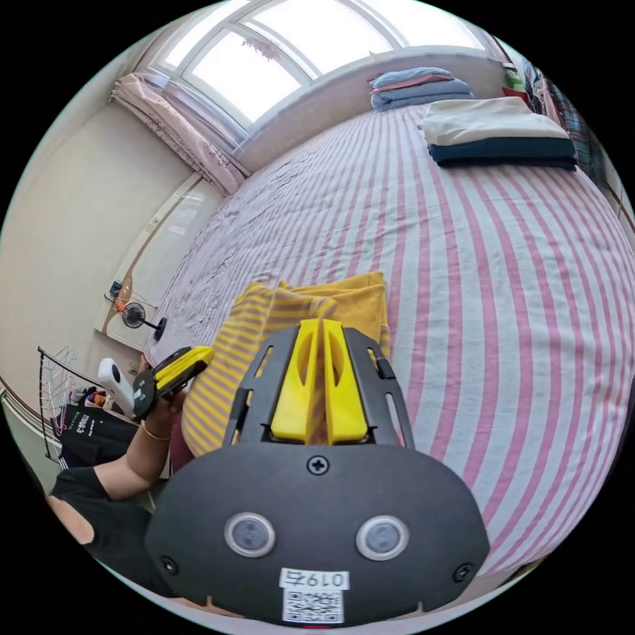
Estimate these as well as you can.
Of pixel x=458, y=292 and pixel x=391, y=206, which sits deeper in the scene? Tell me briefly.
That would be pixel x=391, y=206.

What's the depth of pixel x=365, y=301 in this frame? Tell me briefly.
Roughly 10.1 in from the viewpoint.

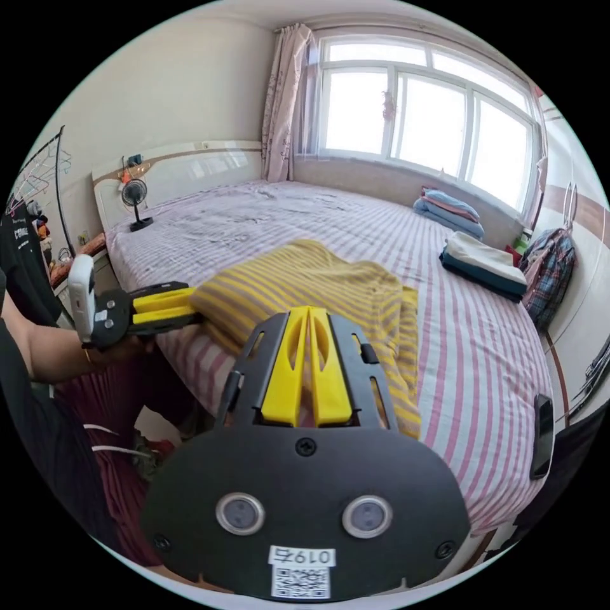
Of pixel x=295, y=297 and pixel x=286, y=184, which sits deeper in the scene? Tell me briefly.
That would be pixel x=286, y=184.

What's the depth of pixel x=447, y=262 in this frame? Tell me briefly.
Roughly 24.8 in from the viewpoint.

